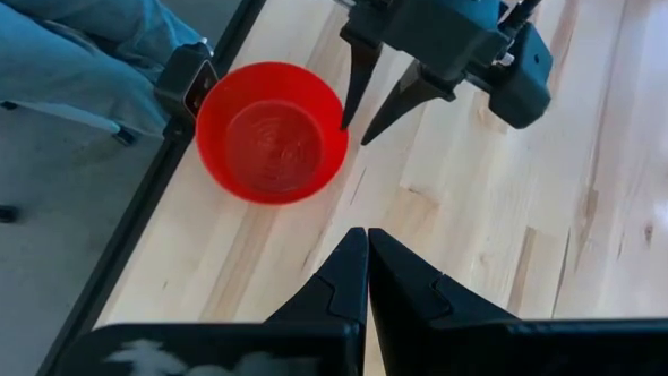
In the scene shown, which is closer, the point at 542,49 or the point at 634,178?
the point at 542,49

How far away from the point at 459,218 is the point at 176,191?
0.830 ft

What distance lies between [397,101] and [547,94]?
94 millimetres

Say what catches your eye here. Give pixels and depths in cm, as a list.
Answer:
- red bowl [272, 130]: 33.4 cm

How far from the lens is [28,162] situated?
100.0 cm

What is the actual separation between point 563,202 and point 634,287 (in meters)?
0.105

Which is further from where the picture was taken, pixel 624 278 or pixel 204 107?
pixel 624 278

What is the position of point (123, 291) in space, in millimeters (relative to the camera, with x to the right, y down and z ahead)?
(-165, 82, 292)

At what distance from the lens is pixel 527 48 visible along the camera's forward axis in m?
0.221

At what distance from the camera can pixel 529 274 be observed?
1.111 feet

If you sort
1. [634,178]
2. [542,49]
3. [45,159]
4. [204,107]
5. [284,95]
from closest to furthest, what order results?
[542,49] → [204,107] → [284,95] → [634,178] → [45,159]

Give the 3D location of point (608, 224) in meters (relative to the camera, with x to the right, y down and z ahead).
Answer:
(0.275, 0.037, 0.361)

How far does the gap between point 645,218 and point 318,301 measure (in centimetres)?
44.3

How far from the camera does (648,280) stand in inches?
13.90

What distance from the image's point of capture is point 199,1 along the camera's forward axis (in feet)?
3.335

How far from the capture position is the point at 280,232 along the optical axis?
31.8 cm

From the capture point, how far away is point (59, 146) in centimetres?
101.7

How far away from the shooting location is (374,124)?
0.902ft
